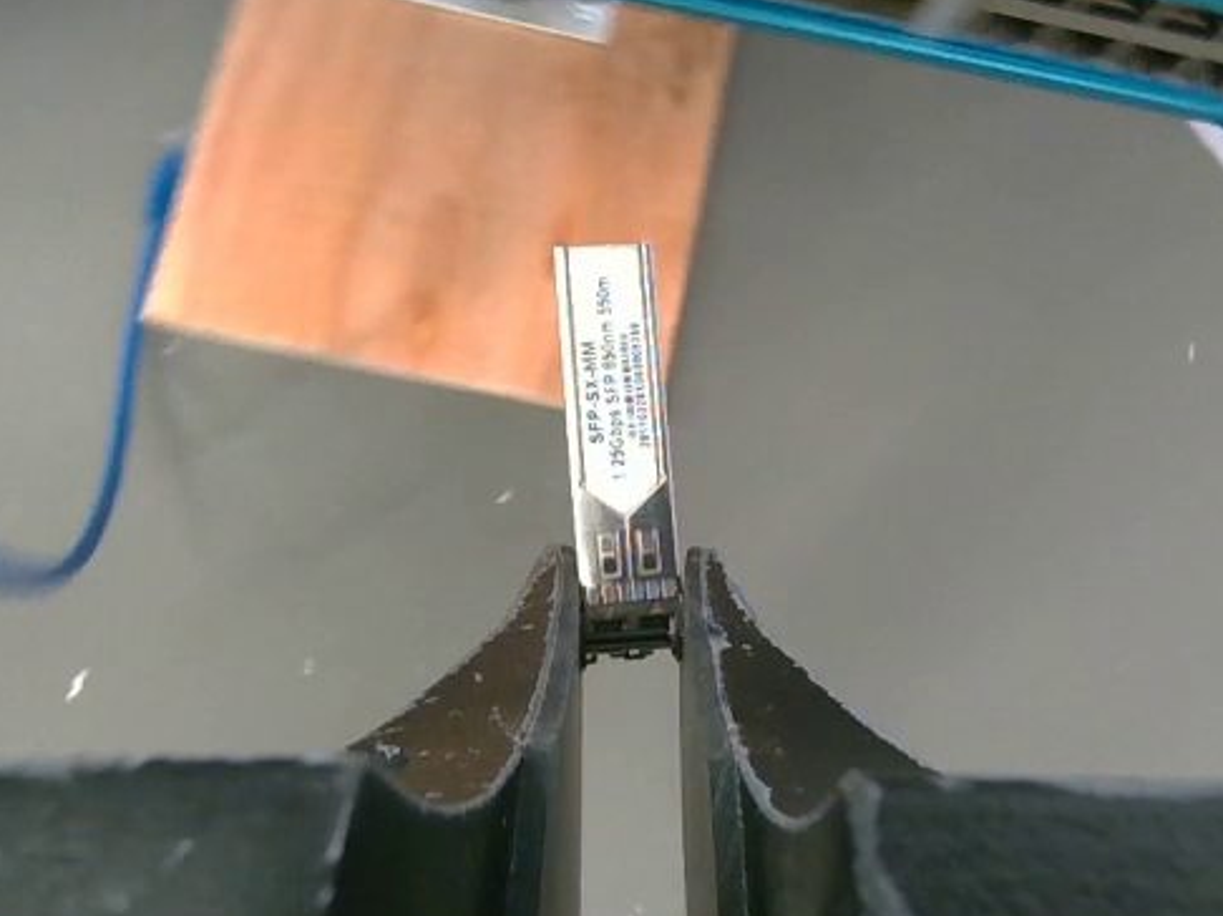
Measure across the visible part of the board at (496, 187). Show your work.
Physical size ≈ 22.3 cm
Endpoints: (200, 128), (696, 227)
Apparent size = √((696 - 200)² + (227 - 128)²) = 506 px
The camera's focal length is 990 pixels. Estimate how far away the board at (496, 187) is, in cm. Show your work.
Distance from the camera = focal length × physical size / apparent size = 990 × 22.3 / 506 = 43.6 cm
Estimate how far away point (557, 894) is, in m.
0.084
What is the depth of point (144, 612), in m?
0.401
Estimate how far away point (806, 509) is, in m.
0.447
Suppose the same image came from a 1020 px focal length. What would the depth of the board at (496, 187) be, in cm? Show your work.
Distance from the camera = focal length × physical size / apparent size = 1020 × 22.3 / 506 = 45.0 cm
